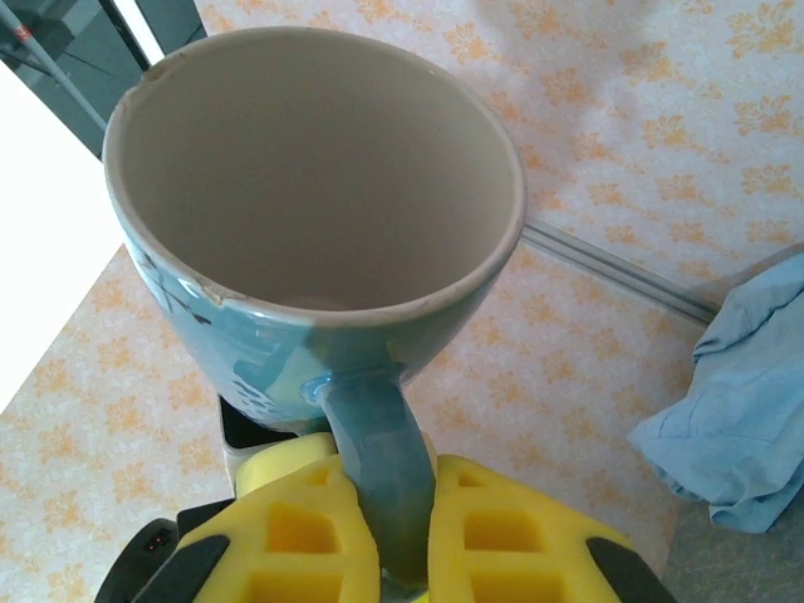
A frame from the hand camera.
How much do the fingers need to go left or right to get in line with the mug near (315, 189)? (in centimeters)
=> left: 2.8
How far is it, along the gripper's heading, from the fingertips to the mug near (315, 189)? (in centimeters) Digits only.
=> 7.8
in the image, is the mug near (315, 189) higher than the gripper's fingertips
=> yes
